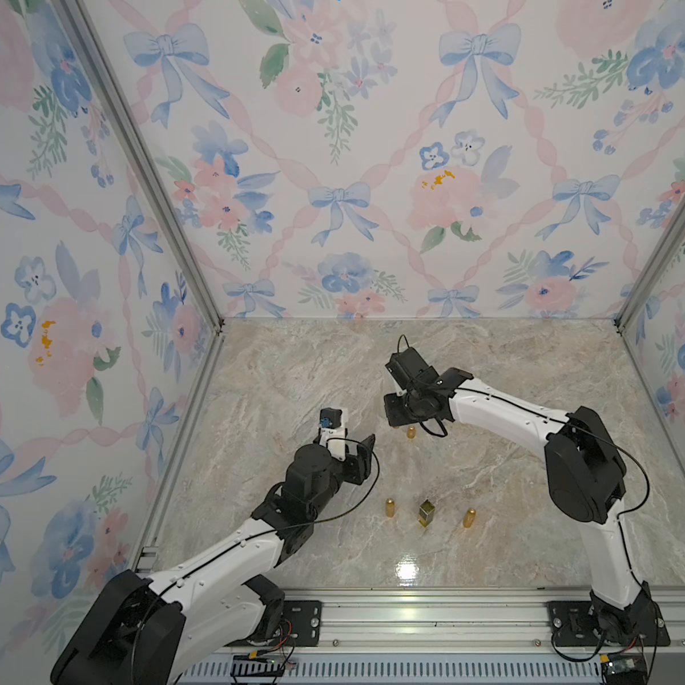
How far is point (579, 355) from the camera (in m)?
1.160
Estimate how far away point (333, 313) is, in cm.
125.4
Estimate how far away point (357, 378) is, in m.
1.108
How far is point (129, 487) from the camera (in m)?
0.869
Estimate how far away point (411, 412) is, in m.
0.810
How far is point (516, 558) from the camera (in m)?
0.832
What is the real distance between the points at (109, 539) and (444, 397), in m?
0.700
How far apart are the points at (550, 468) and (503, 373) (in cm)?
59.3
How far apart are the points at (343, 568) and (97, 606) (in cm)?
46.1
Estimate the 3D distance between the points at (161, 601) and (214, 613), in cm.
14.7
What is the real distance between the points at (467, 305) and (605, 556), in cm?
78.0
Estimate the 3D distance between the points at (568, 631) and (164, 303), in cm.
108.4
